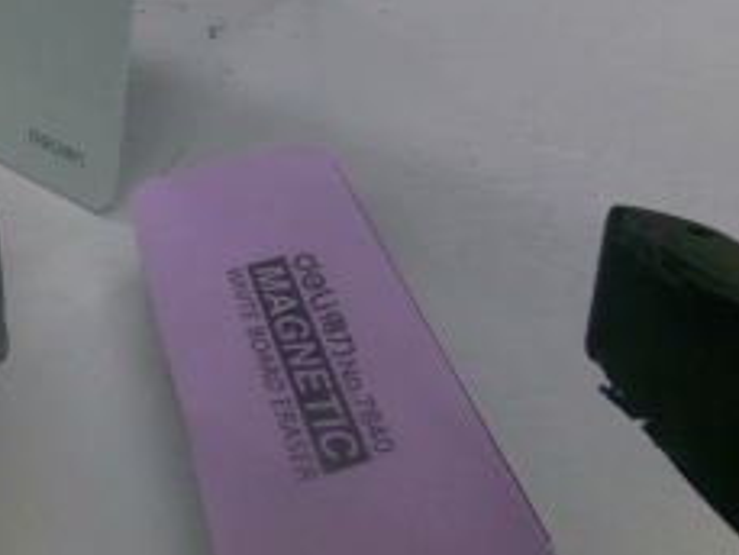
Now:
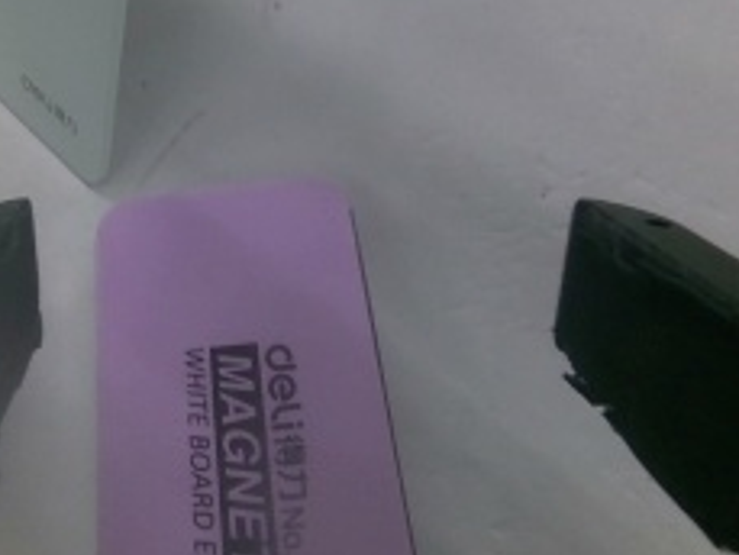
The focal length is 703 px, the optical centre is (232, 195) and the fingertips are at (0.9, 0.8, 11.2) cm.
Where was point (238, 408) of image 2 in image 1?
[282, 302]
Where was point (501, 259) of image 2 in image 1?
[454, 211]
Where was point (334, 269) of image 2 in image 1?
[332, 202]
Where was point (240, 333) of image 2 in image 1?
[269, 253]
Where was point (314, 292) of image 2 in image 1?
[321, 218]
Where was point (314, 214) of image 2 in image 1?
[305, 168]
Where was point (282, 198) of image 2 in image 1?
[277, 161]
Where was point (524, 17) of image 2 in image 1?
[422, 53]
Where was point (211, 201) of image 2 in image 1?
[220, 172]
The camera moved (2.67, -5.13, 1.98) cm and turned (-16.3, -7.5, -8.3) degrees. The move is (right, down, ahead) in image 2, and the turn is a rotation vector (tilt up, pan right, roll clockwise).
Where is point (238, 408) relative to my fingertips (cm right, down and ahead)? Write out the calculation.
Match in image 1: (282, 302)
Lens distortion: small
Without the rotation = (282, 302) rotated by (16.3, 7.5, 8.3) degrees = (374, 114)
Disparity in y = 114 - 408 = -294 px
Pixels from centre = 114 - 195 = -81 px
Depth = (focal length * move down - pixels from centre * move ahead) / disparity = (703 * (-5.13) - (-81) * 1.98) / (-294) = (-3606.39 - (-160.38)) / (-294) = -3446.01 / (-294) = 11.7 cm
Right of the camera = (x - centre x) * depth / focal length = (238 - 232) * 11.7 / 703 = 0.1 cm
Down from the camera = (y - centre y) * depth / focal length = (408 - 195) * 11.7 / 703 = 3.5 cm
Offset = (right, down, depth) - fingertips = (0.1, 3.5, 11.7) - (0.9, 0.8, 11.2) = (-0.8, 2.7, 0.5) cm
Would closing now pinch that exact spot? no
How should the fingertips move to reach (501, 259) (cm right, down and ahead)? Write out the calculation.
Match in image 1: (454, 211)
Lens distortion: small
Without the rotation = (454, 211) rotated by (16.3, 7.5, 8.3) degrees = (579, 45)
Disparity in y = 45 - 259 = -214 px
Pixels from centre = 45 - 195 = -150 px
Depth = (focal length * move down - pixels from centre * move ahead) / disparity = (703 * (-5.13) - (-150) * 1.98) / (-214) = (-3606.39 - (-297)) / (-214) = -3309.39 / (-214) = 15.5 cm
Right of the camera = (x - centre x) * depth / focal length = (501 - 232) * 15.5 / 703 = 5.9 cm
Down from the camera = (y - centre y) * depth / focal length = (259 - 195) * 15.5 / 703 = 1.4 cm
Offset = (right, down, depth) - fingertips = (5.9, 1.4, 15.5) - (0.9, 0.8, 11.2) = (5.0, 0.6, 4.3) cm
Would closing now pinch that exact spot? no
